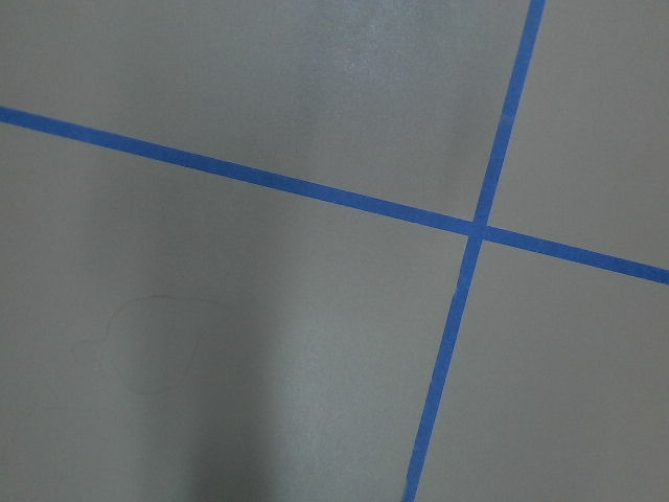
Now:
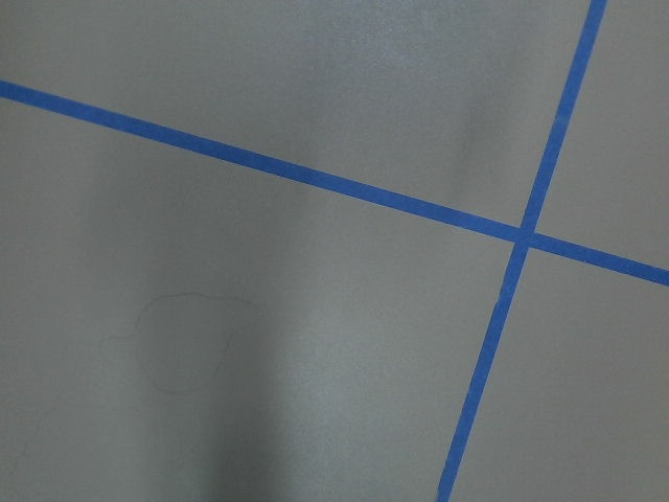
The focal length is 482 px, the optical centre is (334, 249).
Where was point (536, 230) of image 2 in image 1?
[489, 223]
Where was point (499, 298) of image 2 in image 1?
[456, 290]
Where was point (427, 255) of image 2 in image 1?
[385, 251]
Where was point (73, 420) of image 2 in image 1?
[50, 424]
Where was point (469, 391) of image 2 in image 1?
[432, 381]
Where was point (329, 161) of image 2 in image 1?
[288, 165]
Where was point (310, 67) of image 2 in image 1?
[266, 76]
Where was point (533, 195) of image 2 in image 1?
[484, 190]
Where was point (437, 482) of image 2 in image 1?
[405, 471]
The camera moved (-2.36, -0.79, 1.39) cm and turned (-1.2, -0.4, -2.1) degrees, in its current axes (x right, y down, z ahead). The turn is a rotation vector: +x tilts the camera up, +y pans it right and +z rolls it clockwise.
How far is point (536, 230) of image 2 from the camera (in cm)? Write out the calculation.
Same point in image 1: (489, 223)
Lens distortion: small
With the camera's turn undone = (489, 223) rotated by (1.2, 0.4, 2.1) degrees = (494, 219)
Shift in x = 494 − 536 = -42 px
Pixels from centre = 494 − 334 = 160 px
Depth = (focal length × move right − pixels from centre × move ahead) ÷ shift = (482 × (-2.36) − 160 × 1.39) ÷ (-42) = (-1137.52 − 222.4) ÷ (-42) = -1359.92 ÷ (-42) = 32.4 cm
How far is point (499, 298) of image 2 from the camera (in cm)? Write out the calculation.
Same point in image 1: (456, 290)
Lens distortion: small
With the camera's turn undone = (456, 290) rotated by (1.2, 0.4, 2.1) degrees = (458, 284)
Shift in x = 458 − 499 = -41 px
Pixels from centre = 458 − 334 = 124 px
Depth = (focal length × move right − pixels from centre × move ahead) ÷ shift = (482 × (-2.36) − 124 × 1.39) ÷ (-41) = (-1137.52 − 172.36) ÷ (-41) = -1309.88 ÷ (-41) = 31.9 cm
